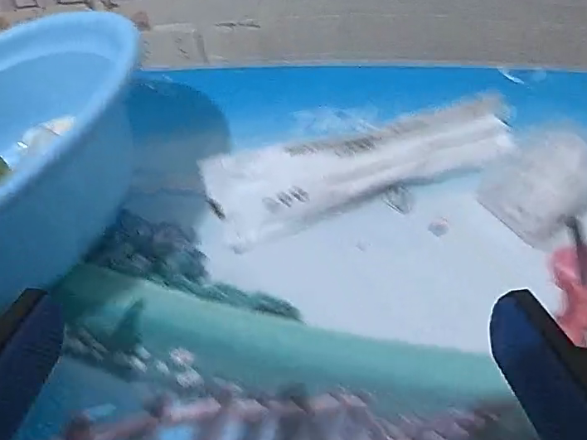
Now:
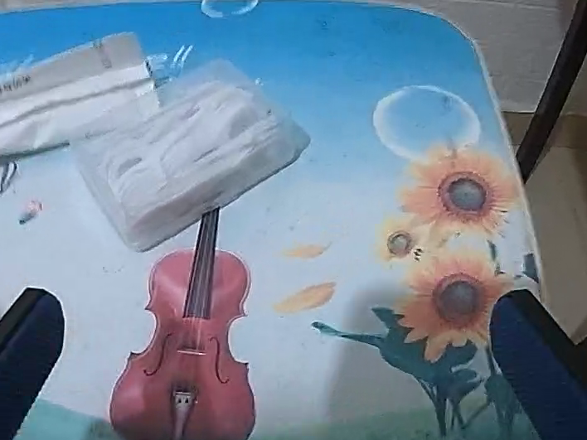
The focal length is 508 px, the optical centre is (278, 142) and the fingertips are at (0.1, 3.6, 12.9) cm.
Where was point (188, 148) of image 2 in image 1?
[563, 177]
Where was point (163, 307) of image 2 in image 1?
[566, 283]
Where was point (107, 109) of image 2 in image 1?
[480, 150]
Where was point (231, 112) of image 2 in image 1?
[578, 152]
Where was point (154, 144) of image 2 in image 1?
[542, 174]
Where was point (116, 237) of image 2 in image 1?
[518, 239]
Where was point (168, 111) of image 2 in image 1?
[532, 151]
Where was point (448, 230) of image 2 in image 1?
out of view
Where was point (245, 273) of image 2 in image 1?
out of view
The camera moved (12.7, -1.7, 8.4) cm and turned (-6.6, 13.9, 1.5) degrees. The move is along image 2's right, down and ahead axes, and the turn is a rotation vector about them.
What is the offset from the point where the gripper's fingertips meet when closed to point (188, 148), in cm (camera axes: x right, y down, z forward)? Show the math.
Match in image 1: (563, 177)
Lens distortion: too large to triangulate
Depth ≈ 19.3 cm
Right of the camera = (x - centre x) × depth / focal length = (188 - 278) × 19.3 / 508 = -3.4 cm
Down from the camera = (y - centre y) × depth / focal length = (148 - 142) × 19.3 / 508 = 0.2 cm
From the fingertips = (right, down, depth) - fingertips = (-3.4, 0.2, 19.3) - (0.1, 3.6, 12.9) = (-3.5, -3.4, 6.4) cm
Between the fingers? no
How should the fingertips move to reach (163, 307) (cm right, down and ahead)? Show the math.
Match in image 1: (566, 283)
Lens distortion: too large to triangulate
Depth ≈ 16.7 cm
Right of the camera ≈ -4.0 cm
Down from the camera ≈ 5.7 cm
From the fingertips = (right, down, depth) - fingertips = (-4.0, 5.7, 16.7) - (0.1, 3.6, 12.9) = (-4.1, 2.1, 3.8) cm
Between the fingers? no
